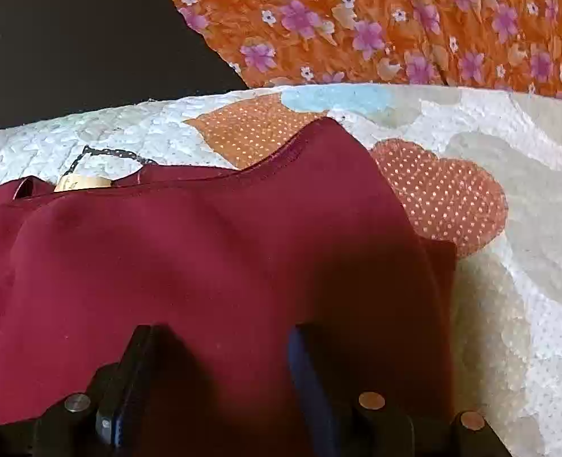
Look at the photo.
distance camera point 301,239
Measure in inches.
5.5in

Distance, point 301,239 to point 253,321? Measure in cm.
3.9cm

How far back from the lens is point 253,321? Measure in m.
0.121m

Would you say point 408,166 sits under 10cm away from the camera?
no

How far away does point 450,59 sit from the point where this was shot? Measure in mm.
262mm

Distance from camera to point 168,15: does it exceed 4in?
yes

